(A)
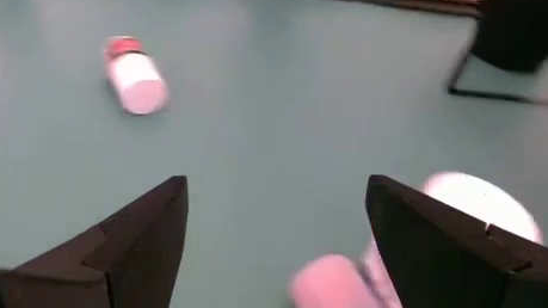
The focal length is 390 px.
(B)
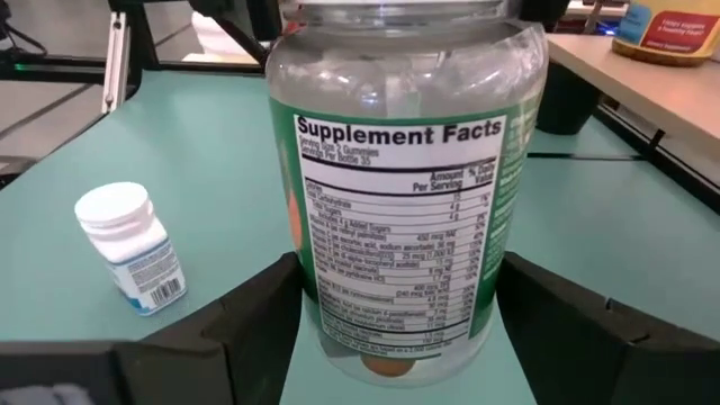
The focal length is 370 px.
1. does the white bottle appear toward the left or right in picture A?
Left.
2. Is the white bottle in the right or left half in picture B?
Left.
